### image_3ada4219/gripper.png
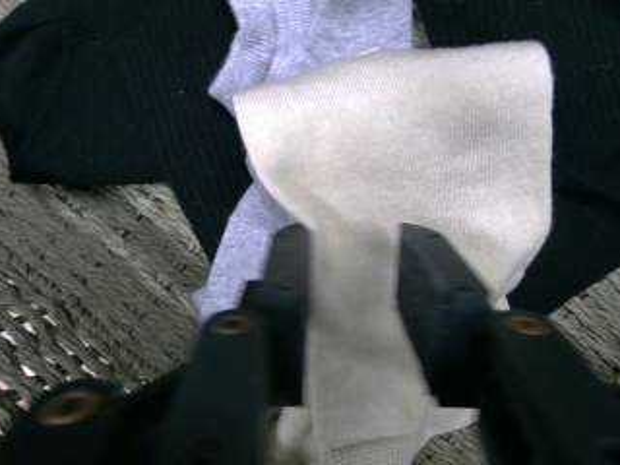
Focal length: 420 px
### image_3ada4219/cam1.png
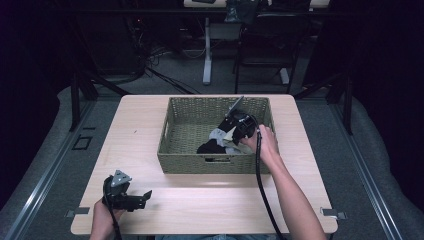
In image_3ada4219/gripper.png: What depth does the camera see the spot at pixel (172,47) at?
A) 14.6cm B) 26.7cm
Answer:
A
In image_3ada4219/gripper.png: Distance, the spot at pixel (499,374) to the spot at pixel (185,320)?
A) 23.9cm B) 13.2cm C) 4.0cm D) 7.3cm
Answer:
B
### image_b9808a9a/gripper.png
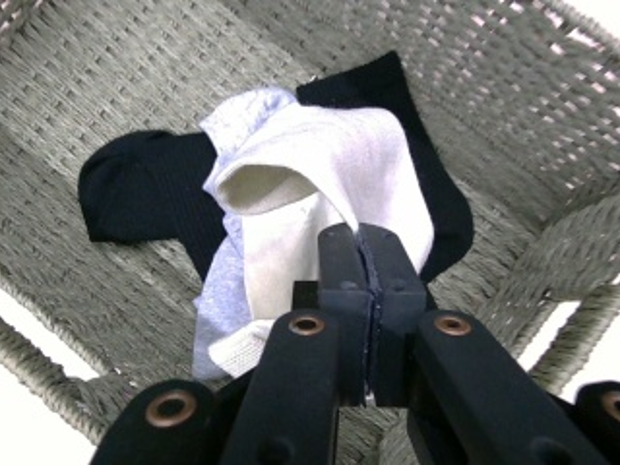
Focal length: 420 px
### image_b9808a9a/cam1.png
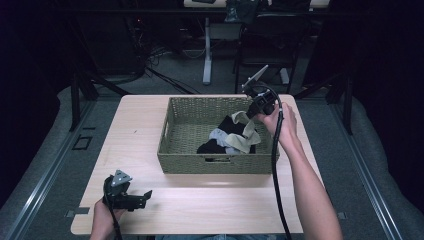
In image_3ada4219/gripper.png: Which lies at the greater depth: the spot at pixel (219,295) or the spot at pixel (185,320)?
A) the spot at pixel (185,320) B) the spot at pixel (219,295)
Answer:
A
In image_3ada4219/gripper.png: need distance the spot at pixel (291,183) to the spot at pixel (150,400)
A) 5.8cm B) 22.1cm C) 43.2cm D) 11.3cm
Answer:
A
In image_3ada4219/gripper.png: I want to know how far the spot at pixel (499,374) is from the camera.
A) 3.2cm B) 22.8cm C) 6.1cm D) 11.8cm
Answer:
C
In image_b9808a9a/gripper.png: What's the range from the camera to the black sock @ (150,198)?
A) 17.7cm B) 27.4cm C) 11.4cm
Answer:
B
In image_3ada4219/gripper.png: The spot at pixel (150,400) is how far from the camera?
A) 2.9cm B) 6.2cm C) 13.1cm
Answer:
B
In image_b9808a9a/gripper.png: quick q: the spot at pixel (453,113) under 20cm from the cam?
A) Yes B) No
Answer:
B
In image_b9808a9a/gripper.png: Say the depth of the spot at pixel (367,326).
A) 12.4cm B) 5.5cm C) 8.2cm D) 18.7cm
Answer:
C
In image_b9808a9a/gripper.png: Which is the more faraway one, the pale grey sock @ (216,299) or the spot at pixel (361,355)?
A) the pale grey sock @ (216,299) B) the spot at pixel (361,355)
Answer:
A
